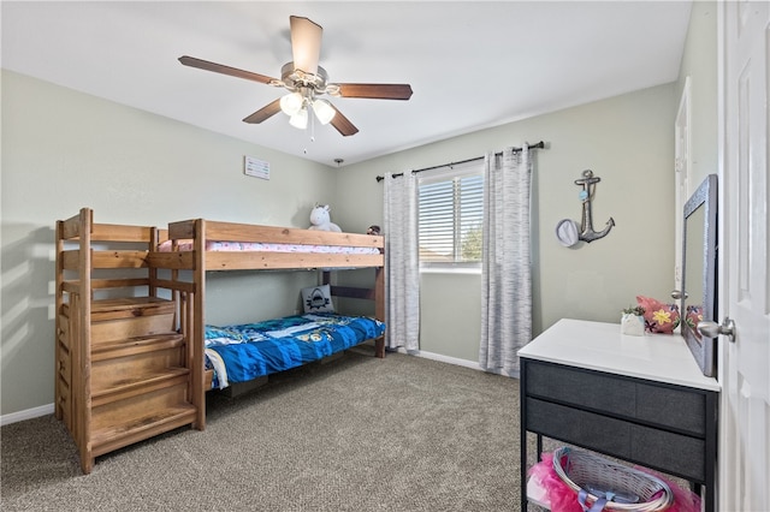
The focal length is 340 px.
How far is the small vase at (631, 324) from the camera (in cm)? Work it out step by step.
Endpoints: (620, 324), (645, 324)
True size ~ 12.4 cm
Apparent size = 645 - 620 = 25 px
Distance from the camera = focal length * true size / apparent size = 340 * 12.4 / 25 = 168.6 cm
